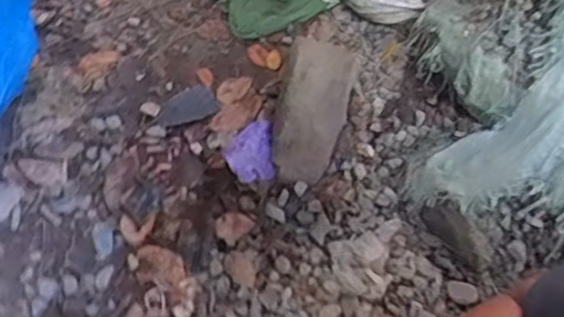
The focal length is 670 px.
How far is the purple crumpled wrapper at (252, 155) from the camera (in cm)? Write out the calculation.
Opposite edges: (251, 122), (250, 183)
Physical size ≈ 10.2 cm
Size in pixels = √((251 - 250)² + (183 - 122)²) = 61 px
Distance from the camera = focal length · physical size / size in pixels = 670 · 10.2 / 61 = 112.0 cm
